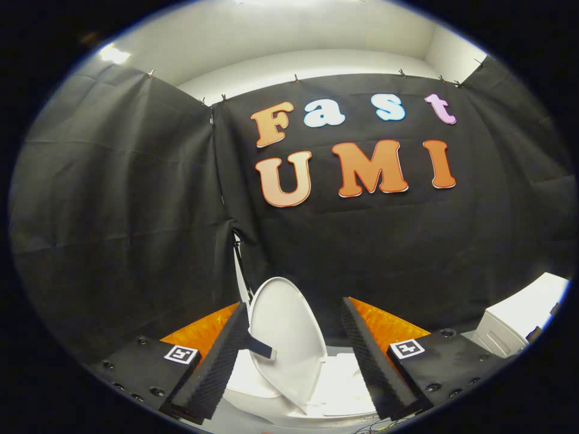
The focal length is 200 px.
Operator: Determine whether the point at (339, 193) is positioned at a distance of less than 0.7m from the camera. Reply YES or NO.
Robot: NO.
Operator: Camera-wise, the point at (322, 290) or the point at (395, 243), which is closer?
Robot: point at (395, 243)
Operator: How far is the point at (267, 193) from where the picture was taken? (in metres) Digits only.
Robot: 1.148
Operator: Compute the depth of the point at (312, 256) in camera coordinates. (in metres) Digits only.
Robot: 1.068
